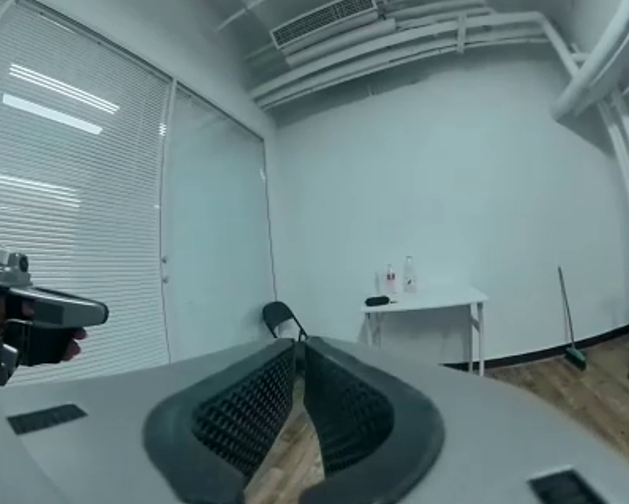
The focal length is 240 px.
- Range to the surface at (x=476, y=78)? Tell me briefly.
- 1.67 m.
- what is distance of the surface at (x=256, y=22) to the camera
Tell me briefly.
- Around 1.73 m.
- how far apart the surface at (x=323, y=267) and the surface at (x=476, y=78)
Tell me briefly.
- Close to 2.37 m.
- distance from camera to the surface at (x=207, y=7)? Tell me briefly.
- Roughly 1.43 m.
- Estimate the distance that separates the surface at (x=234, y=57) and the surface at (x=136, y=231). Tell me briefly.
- 1.99 m or so.
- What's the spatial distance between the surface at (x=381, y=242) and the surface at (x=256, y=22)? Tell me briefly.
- It's about 2.55 m.
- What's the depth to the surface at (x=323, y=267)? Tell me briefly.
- 2.26 m, roughly.
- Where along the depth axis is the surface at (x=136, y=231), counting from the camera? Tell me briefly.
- The depth is 1.05 m.
